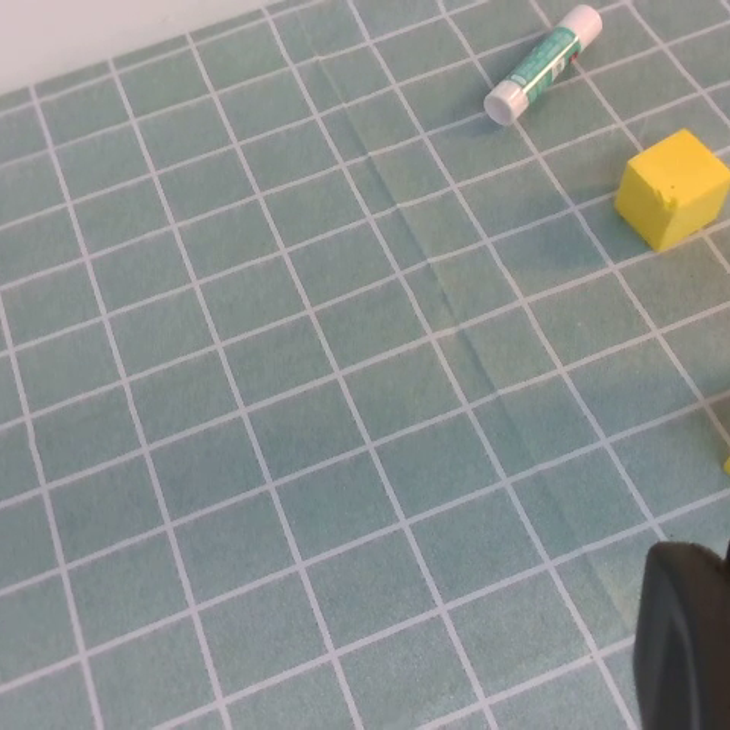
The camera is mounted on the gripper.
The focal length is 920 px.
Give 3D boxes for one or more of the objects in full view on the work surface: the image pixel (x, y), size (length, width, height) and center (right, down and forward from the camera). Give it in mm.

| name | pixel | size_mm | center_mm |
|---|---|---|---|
| white and green tube | [581, 26] | [87, 19, 19] | [100, -162, 515] |

